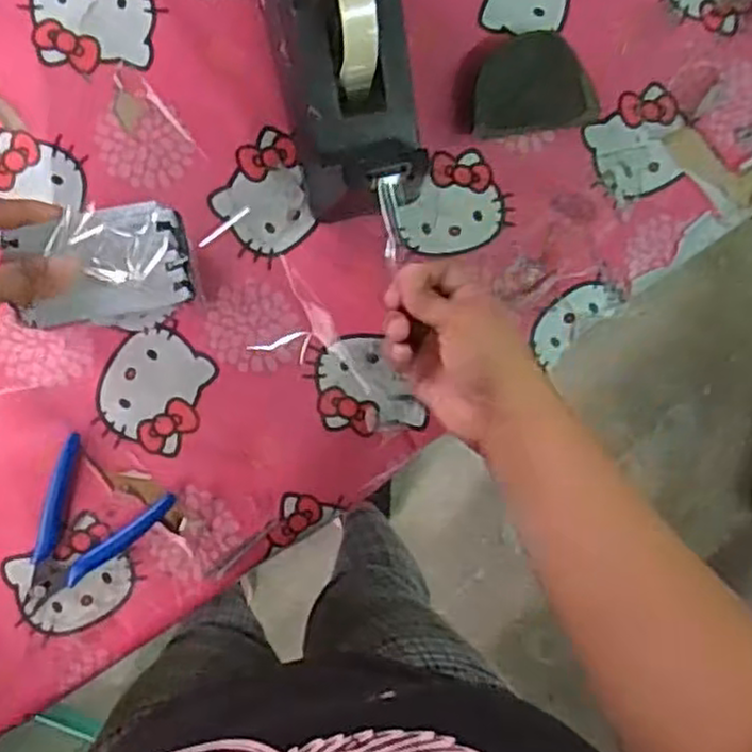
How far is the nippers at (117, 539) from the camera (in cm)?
53.9
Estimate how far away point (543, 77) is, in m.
0.545
